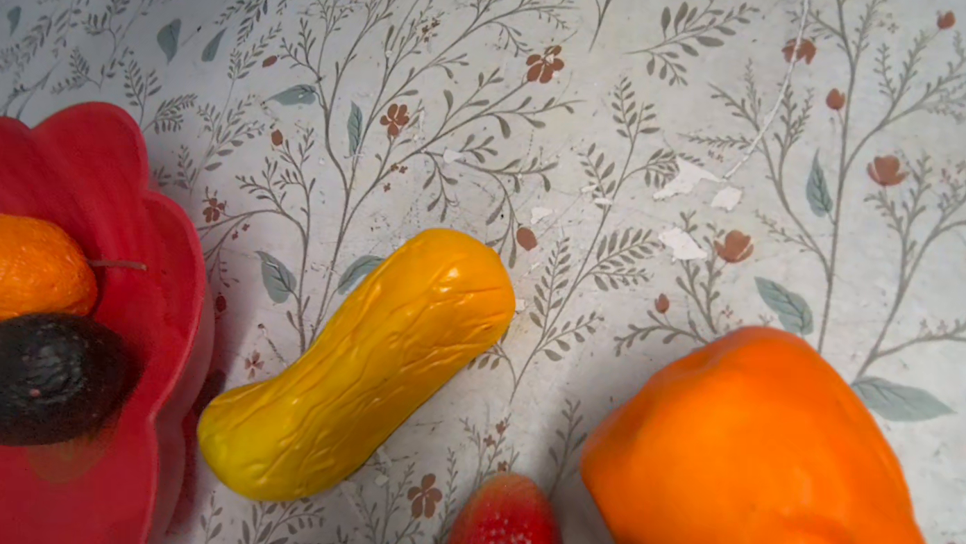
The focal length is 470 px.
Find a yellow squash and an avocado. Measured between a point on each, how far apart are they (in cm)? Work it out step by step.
Yellow squash: pixel (291, 431), depth ≈ 14.9 cm
Avocado: pixel (32, 385), depth ≈ 17.6 cm
Offset across the image ≈ 11.3 cm
Depth offset = 17.6 - 14.9 = 2.7 cm
Total distance = √(offset across the image² + depth offset²) = √(11.3² + 2.7²) = 11.6 cm
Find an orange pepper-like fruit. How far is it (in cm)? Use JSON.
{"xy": [744, 478], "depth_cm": 9.1}
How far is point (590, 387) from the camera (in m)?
0.171
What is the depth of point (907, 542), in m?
0.087
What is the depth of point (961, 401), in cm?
14.2
